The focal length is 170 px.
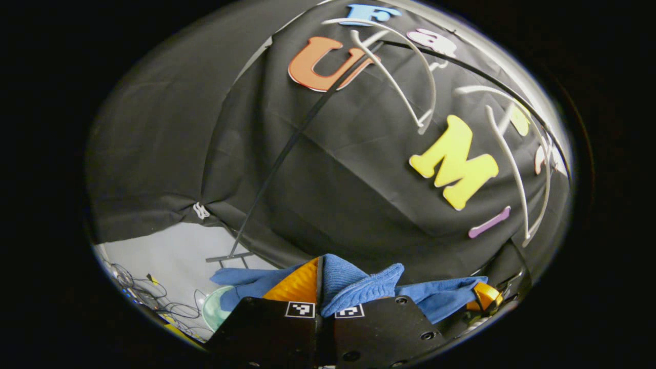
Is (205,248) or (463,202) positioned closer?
(463,202)

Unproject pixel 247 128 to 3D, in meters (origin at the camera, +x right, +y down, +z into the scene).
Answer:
(-0.335, -0.283, 0.591)

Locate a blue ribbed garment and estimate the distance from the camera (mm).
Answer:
[359,289], 76 mm

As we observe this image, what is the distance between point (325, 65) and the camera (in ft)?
1.384

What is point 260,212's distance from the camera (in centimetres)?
78.6

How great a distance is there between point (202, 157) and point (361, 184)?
2.445ft

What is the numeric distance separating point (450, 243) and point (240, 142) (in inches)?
42.21

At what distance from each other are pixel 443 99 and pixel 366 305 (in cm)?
62.2

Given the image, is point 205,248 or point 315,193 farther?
point 205,248

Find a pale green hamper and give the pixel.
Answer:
(212, 312)

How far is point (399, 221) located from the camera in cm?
55.8

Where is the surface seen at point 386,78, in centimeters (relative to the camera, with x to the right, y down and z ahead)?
(19.4, -40.6, 39.4)

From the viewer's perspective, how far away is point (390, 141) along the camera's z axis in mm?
470

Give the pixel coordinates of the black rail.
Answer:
[465,65]

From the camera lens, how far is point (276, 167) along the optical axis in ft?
1.226

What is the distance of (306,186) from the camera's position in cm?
62.2

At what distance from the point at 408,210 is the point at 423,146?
258mm

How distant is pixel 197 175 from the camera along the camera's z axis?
675 millimetres

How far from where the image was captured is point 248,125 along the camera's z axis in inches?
22.91

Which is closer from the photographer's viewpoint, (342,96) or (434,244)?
(342,96)
